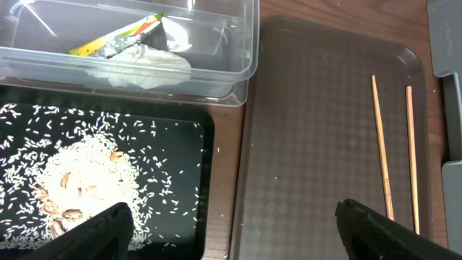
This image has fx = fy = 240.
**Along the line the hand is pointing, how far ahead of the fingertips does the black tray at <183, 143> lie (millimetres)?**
203 millimetres

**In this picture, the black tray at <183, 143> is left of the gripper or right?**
Left

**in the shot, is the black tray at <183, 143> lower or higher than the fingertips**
Higher

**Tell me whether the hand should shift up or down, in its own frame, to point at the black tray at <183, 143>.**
Down

